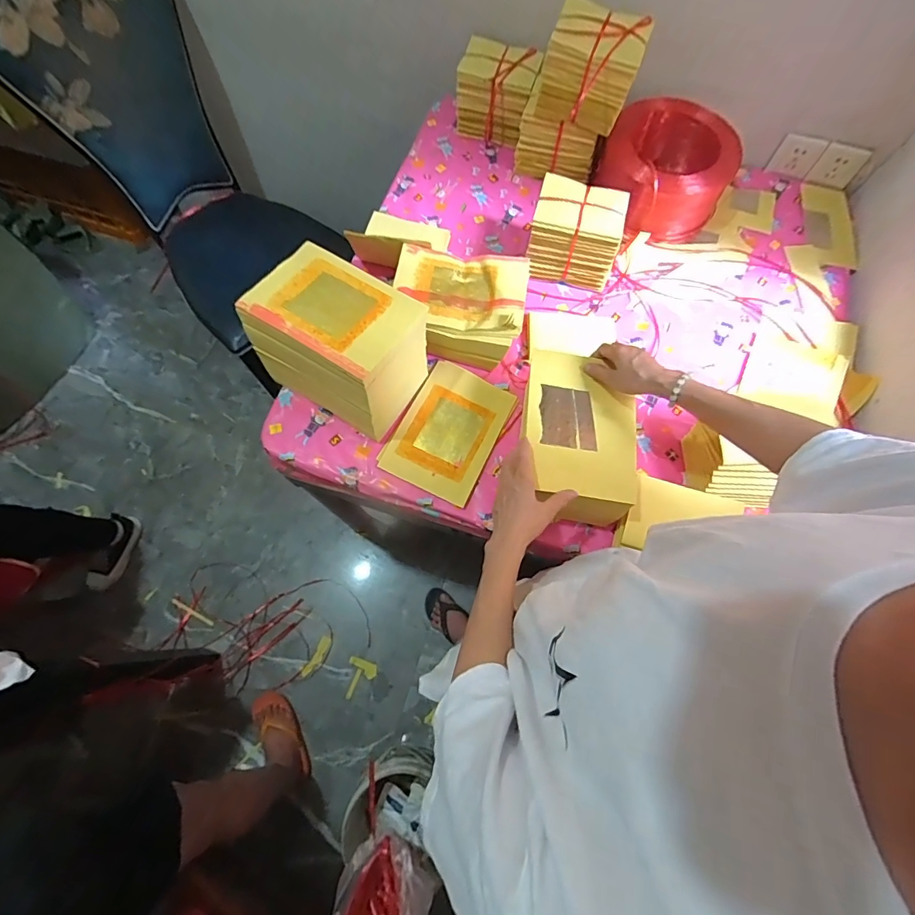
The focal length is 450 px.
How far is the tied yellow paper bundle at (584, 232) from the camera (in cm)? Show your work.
Edge pixels: (587, 185), (563, 283)
Real span ≈ 19.6 cm
Span in pixels = √((587 − 563)² + (283 − 185)²) = 101 px
Depth = focal length × real span / span in pixels = 450 × 19.6 / 101 = 87.3 cm
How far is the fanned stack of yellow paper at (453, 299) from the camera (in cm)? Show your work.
Edge pixels: (393, 285), (525, 301)
Real span ≈ 24.3 cm
Span in pixels = √((525 − 393)² + (301 − 285)²) = 133 px
Depth = focal length × real span / span in pixels = 450 × 24.3 / 133 = 82.2 cm
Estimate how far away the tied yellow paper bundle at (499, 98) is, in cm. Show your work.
Edge pixels: (502, 42), (477, 138)
Real span ≈ 22.1 cm
Span in pixels = √((502 − 477)² + (138 − 42)²) = 99 px
Depth = focal length × real span / span in pixels = 450 × 22.1 / 99 = 100.5 cm
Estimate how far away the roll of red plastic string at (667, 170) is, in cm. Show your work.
Edge pixels: (595, 170), (738, 170)
Real span ≈ 30.0 cm
Span in pixels = 738 − 595 = 143 px
Depth = focal length × real span / span in pixels = 450 × 30.0 / 143 = 94.4 cm
